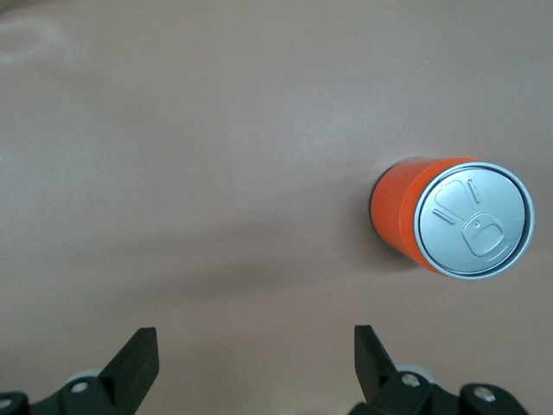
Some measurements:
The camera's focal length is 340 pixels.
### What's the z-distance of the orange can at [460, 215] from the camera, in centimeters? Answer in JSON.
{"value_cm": 45.9}

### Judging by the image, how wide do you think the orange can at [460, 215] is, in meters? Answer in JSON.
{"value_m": 0.166}

